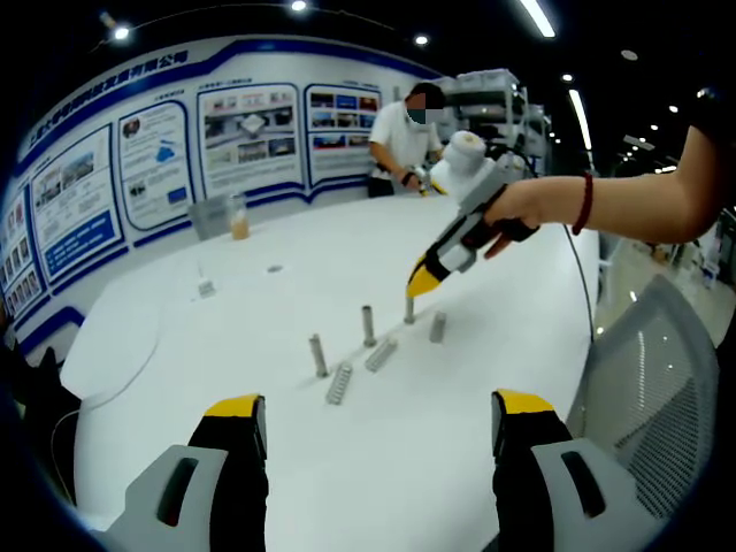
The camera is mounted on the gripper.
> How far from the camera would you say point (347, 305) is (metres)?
0.40
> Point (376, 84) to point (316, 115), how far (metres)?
0.90
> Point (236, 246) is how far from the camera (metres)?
0.73
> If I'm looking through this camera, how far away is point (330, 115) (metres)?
2.01
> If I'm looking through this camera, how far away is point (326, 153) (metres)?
2.18
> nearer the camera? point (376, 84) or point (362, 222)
point (362, 222)
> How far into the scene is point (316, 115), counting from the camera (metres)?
1.93
